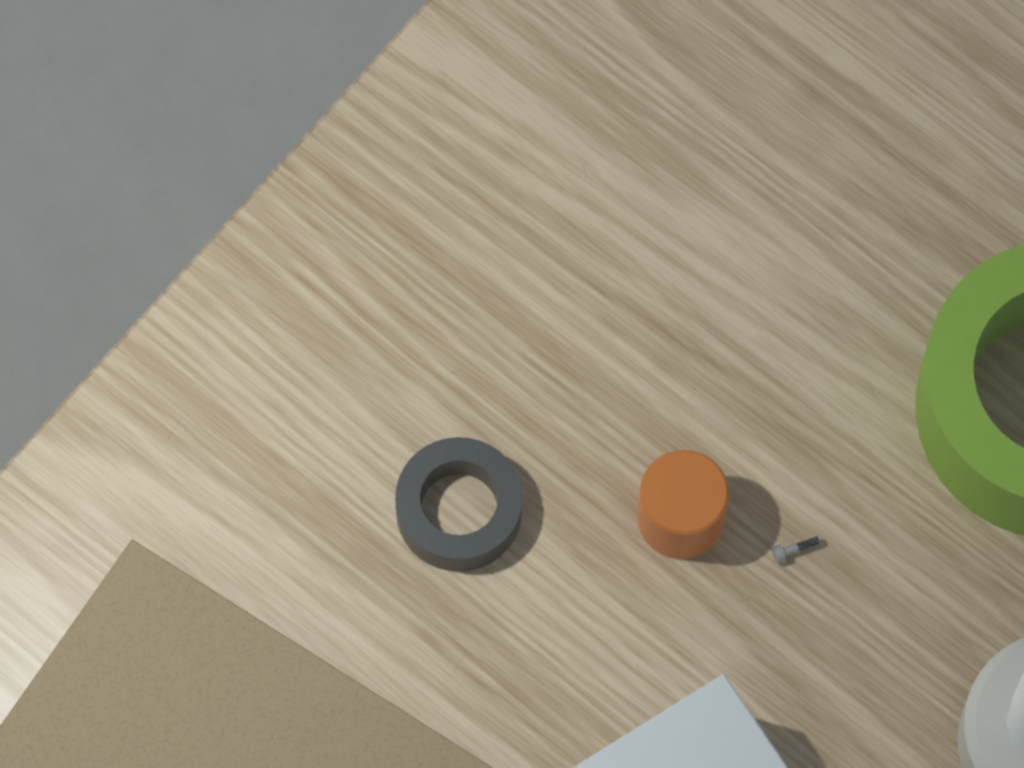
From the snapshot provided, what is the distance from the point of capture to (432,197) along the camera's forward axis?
1921 millimetres

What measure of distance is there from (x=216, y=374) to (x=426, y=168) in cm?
12.8

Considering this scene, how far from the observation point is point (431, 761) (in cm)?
181.3

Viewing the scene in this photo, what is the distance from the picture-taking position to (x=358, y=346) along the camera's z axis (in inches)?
74.78

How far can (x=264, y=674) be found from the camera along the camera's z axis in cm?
182.4

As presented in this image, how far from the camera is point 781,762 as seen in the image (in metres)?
1.788

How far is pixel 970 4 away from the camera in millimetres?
1952

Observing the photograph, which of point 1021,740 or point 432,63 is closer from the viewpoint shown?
point 1021,740

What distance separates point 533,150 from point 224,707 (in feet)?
0.929

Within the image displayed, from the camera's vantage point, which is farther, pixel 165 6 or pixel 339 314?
pixel 165 6

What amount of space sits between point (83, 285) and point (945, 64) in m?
0.964

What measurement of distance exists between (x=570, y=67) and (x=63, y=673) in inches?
13.64

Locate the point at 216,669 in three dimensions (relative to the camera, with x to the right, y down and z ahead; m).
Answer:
(-0.119, 0.115, 1.825)

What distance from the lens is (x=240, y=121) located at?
9.274 feet

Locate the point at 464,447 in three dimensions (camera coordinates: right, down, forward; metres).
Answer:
(-0.020, 0.026, 1.865)

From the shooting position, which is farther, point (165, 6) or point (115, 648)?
point (165, 6)

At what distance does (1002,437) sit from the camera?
1.838 metres
